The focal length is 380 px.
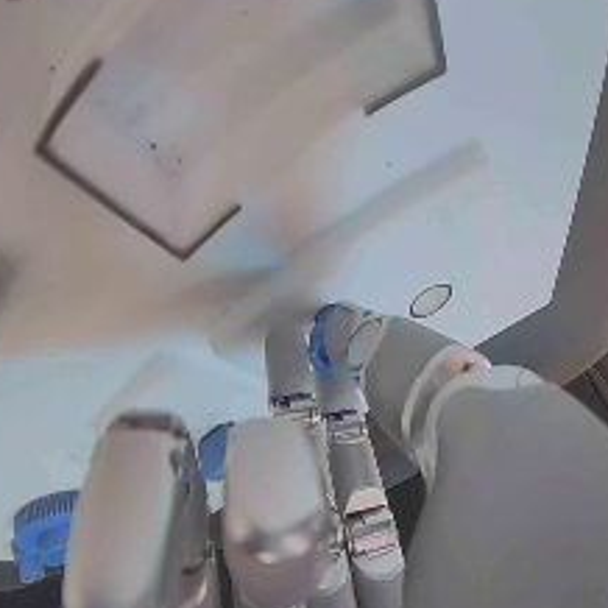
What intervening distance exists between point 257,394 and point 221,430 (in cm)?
2.5

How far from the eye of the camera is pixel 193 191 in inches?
3.23

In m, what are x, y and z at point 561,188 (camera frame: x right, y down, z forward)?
(0.109, -0.049, 0.143)

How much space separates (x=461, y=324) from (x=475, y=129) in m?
0.122

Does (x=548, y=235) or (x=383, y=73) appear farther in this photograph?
(x=548, y=235)

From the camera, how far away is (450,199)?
131 mm

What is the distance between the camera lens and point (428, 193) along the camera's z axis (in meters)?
0.126

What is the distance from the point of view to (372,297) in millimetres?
159

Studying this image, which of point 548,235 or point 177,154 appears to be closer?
point 177,154

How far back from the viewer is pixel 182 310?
0.429 feet

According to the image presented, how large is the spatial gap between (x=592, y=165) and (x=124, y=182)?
17.2 centimetres

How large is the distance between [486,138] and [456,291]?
0.081m

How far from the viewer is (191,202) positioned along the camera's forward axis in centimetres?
8.3

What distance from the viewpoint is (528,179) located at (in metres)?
0.134

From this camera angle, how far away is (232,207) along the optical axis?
8.7 centimetres

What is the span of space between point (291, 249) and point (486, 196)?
75 mm

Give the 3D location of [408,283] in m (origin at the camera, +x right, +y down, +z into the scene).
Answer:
(0.044, -0.008, 0.161)

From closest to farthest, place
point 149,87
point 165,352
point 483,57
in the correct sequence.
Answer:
point 149,87, point 483,57, point 165,352

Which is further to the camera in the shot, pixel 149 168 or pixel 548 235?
pixel 548 235

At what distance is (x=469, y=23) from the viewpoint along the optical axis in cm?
8.5

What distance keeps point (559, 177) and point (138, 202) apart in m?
0.152

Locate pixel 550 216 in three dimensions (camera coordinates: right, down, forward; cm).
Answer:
(11.3, -4.1, 15.7)

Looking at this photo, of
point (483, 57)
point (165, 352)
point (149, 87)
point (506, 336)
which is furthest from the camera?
point (506, 336)
